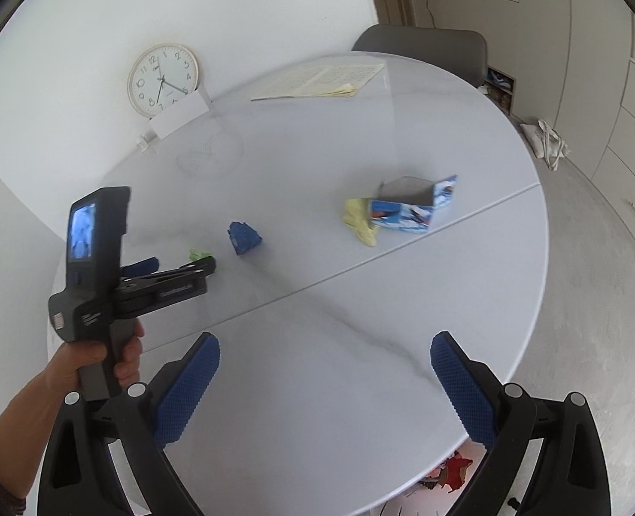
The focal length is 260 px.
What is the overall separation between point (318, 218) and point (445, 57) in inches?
25.75

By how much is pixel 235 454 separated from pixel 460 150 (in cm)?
46.9

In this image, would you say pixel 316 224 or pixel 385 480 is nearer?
pixel 385 480

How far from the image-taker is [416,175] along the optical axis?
0.32m

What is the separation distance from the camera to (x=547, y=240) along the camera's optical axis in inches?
8.63

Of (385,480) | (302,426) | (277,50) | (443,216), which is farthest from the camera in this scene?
(277,50)

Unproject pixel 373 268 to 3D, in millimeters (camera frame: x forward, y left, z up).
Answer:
(266, -57, -11)

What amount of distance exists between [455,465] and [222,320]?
2.124 ft

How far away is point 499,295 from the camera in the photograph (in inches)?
8.34

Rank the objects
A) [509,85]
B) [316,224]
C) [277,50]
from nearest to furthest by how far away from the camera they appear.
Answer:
[316,224], [277,50], [509,85]

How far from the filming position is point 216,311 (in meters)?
0.29

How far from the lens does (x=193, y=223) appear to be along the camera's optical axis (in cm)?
39.1

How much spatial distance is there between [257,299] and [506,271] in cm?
26.8

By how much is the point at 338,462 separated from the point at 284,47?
1.01 metres

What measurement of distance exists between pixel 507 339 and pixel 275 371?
22.3 cm

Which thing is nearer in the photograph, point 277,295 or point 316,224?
point 277,295

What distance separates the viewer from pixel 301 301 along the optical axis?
27.0 cm

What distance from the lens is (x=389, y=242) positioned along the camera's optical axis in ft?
0.91

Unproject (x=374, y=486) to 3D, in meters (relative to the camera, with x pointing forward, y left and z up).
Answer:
(0.159, -0.047, -0.194)

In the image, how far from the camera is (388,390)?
0.662 feet

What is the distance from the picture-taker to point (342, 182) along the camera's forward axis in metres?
0.34

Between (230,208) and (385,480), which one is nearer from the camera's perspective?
(385,480)

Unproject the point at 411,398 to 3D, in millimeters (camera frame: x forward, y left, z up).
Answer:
(193, -80, -119)
